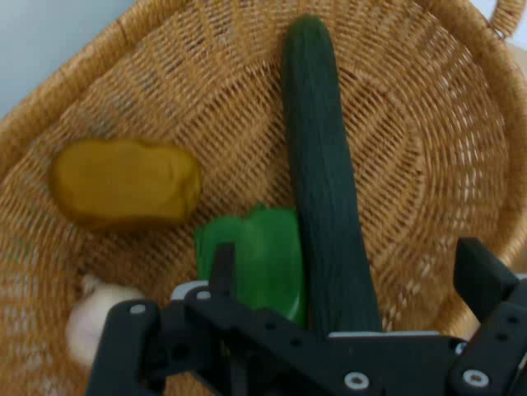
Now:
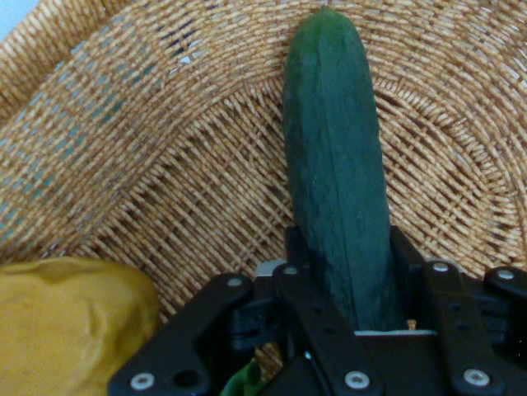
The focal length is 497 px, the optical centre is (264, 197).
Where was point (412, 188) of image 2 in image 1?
[360, 128]
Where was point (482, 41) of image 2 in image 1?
[405, 40]
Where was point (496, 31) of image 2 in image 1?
[413, 33]
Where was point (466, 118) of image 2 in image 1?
[395, 88]
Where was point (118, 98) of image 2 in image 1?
[181, 57]
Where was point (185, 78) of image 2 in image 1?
[221, 50]
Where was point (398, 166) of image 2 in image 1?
[352, 114]
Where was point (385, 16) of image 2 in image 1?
[349, 22]
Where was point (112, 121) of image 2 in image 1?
[175, 72]
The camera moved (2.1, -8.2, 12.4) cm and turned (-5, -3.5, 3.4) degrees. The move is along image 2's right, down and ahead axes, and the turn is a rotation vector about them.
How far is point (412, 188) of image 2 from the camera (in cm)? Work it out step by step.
In image 1: (360, 128)
Lens distortion: small
Corrected for the turn = (360, 128) rotated by (5, 3.5, -3.4) degrees = (388, 75)
Shift in y = 75 − 188 = -113 px
Pixels from centre = 75 − 197 = -122 px
Depth = (focal length × move down − pixels from centre × move ahead) ÷ shift = (497 × (-8.2) − (-122) × 12.4) ÷ (-113) = (-4075.4 − (-1512.8)) ÷ (-113) = -2562.6 ÷ (-113) = 22.7 cm
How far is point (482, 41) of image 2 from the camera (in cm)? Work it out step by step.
In image 1: (405, 40)
Lens distortion: small
Corrected for the turn = (405, 40) rotated by (5, 3.5, -3.4) degrees = (432, -22)
Shift in y = -22 − 41 = -63 px
Pixels from centre = -22 − 197 = -219 px
Depth = (focal length × move down − pixels from centre × move ahead) ÷ shift = (497 × (-8.2) − (-219) × 12.4) ÷ (-63) = (-4075.4 − (-2715.6)) ÷ (-63) = -1359.8 ÷ (-63) = 21.6 cm
